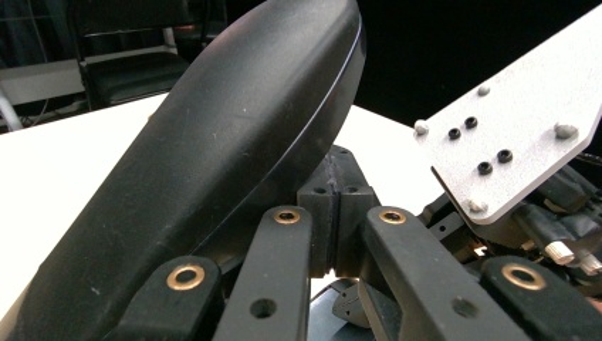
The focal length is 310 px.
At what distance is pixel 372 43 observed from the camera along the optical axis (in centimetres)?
107.5

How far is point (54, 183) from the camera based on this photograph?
1.041 feet

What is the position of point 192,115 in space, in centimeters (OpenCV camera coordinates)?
(-3.0, -1.5, 8.4)

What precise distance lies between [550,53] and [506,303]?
0.11 meters

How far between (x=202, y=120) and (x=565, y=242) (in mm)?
123

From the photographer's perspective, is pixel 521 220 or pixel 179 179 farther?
pixel 521 220

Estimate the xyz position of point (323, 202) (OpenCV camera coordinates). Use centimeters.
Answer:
(0.6, 0.9, 8.3)

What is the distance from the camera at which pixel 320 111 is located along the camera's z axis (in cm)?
8.5

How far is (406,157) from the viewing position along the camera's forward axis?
0.39 m

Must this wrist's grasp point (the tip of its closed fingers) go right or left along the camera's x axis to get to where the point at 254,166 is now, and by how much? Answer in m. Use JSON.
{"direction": "left", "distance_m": 0.021}

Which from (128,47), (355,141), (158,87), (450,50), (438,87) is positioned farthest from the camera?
(128,47)

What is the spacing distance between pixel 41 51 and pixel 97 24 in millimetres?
886

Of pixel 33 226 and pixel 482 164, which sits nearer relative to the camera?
pixel 482 164

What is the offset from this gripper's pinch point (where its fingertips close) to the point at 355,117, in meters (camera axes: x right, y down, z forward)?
(0.074, -0.089, 0.357)

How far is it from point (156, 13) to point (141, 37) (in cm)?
51.8

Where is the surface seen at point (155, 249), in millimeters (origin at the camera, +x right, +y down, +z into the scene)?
(-34, 19, 73)

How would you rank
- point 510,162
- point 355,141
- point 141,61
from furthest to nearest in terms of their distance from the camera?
1. point 141,61
2. point 355,141
3. point 510,162

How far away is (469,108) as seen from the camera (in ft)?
0.42

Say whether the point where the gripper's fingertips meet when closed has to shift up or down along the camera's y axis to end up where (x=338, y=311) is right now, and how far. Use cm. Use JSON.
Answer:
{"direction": "down", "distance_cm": 8.5}

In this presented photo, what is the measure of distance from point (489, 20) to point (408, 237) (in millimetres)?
944

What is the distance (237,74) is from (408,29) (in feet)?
3.38

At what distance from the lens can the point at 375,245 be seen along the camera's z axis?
0.234 feet

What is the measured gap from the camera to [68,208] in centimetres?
29.0

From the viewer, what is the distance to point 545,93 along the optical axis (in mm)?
106

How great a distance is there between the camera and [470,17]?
0.82 metres

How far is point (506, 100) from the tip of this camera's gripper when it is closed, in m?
0.08

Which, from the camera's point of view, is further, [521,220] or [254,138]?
[521,220]
